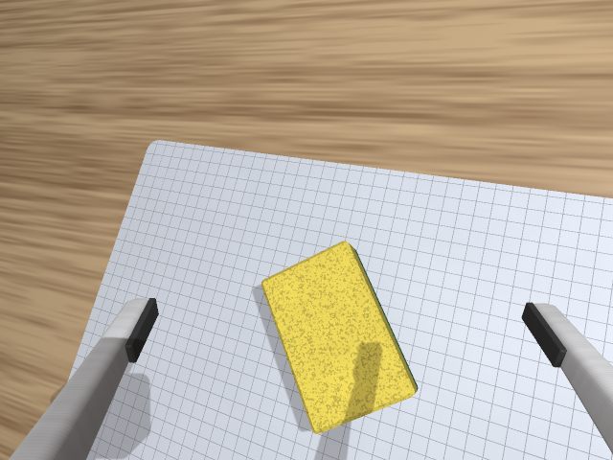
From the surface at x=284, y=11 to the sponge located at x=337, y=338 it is 25.4cm.
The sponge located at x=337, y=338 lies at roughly 23.2cm from the camera.
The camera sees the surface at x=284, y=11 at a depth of 33.3cm.
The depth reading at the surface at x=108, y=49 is 38.8cm.
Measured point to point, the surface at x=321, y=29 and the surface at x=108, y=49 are 20.5cm apart.
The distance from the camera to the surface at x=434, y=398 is 23.2cm.
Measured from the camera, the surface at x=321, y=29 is 31.8cm away.
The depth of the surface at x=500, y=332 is 22.9cm.
